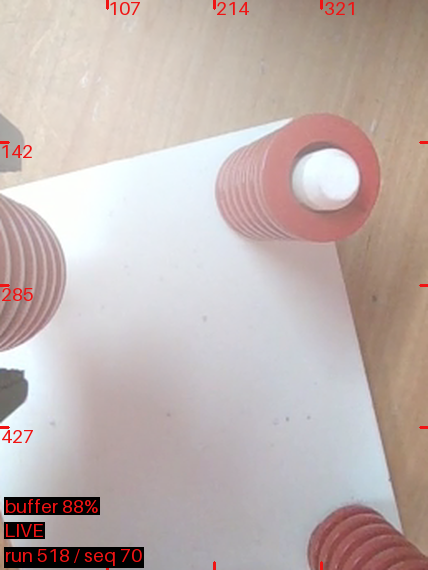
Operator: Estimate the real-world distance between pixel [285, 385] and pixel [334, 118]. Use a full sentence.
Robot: The straight-line distance between pixel [285, 385] and pixel [334, 118] is 9.1 cm.
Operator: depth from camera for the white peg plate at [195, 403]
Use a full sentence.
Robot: From the viewpoint of this photo, the white peg plate at [195, 403] is 19.9 cm away.
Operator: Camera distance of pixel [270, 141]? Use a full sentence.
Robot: The range from the camera to pixel [270, 141] is 14.8 cm.
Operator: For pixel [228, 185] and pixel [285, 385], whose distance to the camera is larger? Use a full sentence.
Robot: When pixel [228, 185] and pixel [285, 385] are compared by camera distance, the farther is pixel [285, 385].
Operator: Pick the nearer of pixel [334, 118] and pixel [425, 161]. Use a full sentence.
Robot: When pixel [334, 118] and pixel [425, 161] are compared by distance to the camera, the closer is pixel [334, 118].
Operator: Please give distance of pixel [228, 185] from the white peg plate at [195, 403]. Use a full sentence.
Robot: The Euclidean distance from pixel [228, 185] to the white peg plate at [195, 403] measures 6.8 cm.
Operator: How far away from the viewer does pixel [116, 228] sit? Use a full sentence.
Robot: From the lens, pixel [116, 228] is about 18.9 cm away.
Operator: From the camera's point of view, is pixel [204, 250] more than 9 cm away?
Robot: yes
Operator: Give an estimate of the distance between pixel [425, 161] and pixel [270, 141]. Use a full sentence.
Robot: The direct distance between pixel [425, 161] and pixel [270, 141] works out to 9.8 cm.
